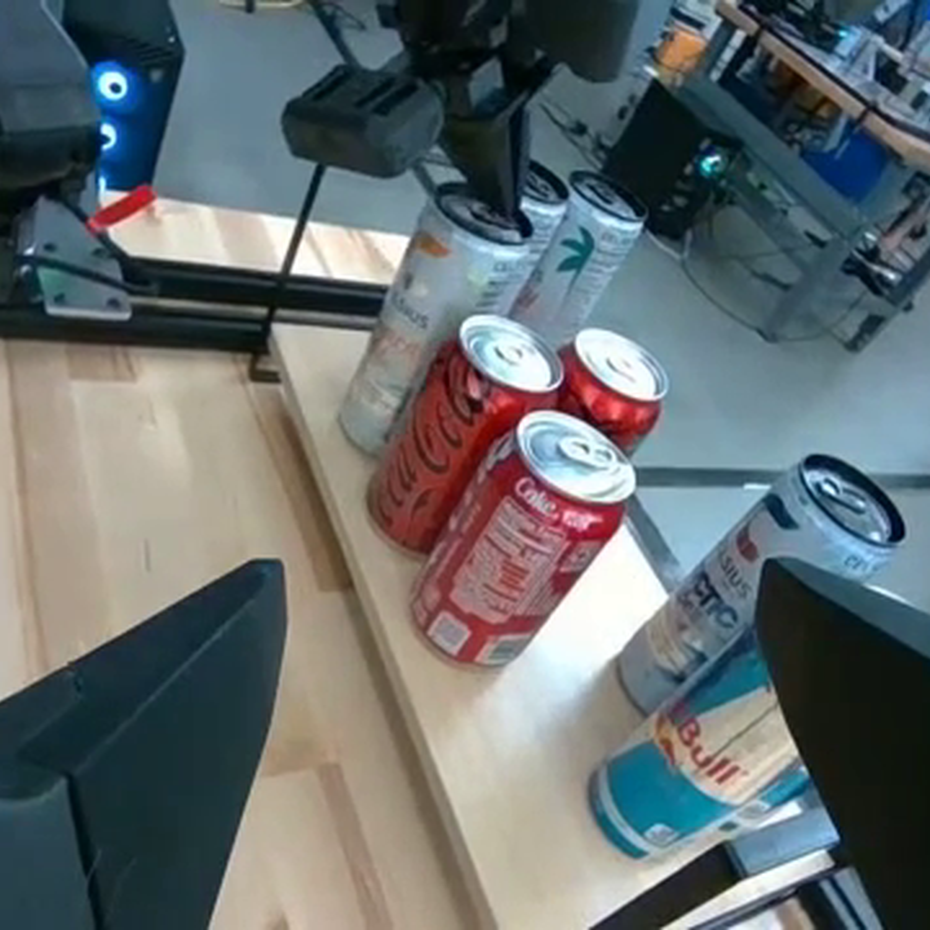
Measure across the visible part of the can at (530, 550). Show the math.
Actual size ≈ 6.2 cm
Edge pixels: (462, 497), (572, 583)
Size in the image = √((572 − 462)² + (583 − 497)²) = 140 px
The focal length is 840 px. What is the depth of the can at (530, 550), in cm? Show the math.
Depth = focal length × actual size ÷ size in the image = 840 × 6.2 ÷ 140 = 37.2 cm
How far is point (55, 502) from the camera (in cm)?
43.9
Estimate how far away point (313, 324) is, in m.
0.60
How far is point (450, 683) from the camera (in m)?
0.41
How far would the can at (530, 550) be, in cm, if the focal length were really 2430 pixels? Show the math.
Depth = focal length × actual size ÷ size in the image = 2430 × 6.2 ÷ 140 = 107.6 cm
